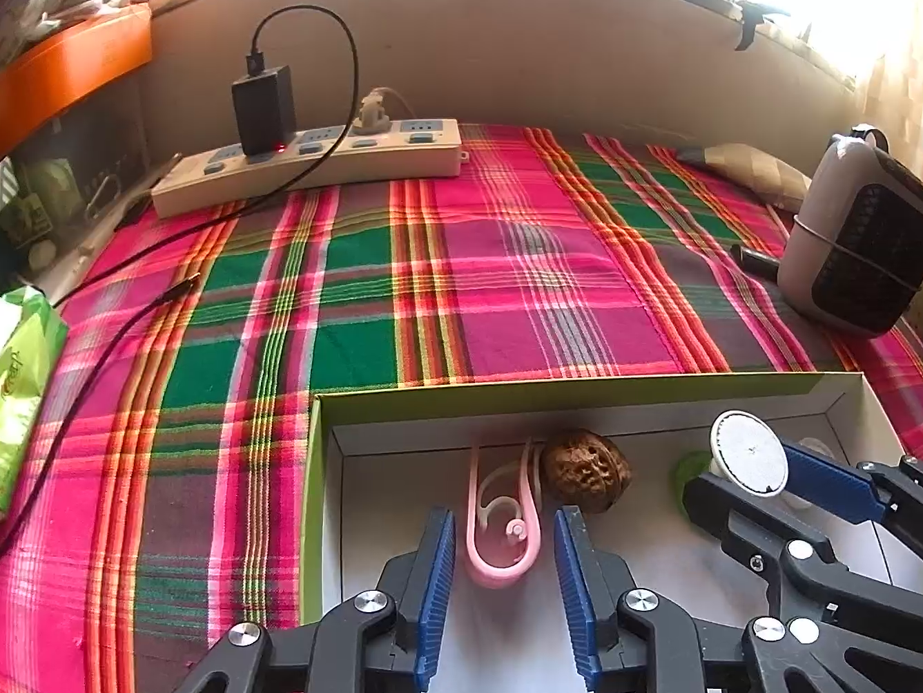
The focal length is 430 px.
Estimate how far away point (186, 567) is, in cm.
11.2
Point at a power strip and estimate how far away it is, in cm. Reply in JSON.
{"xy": [416, 148], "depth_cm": 25.3}
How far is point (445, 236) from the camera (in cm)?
22.5
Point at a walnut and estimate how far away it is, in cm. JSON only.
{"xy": [585, 470], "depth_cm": 12.5}
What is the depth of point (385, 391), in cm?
11.9
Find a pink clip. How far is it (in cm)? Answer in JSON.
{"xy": [496, 563], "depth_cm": 12.0}
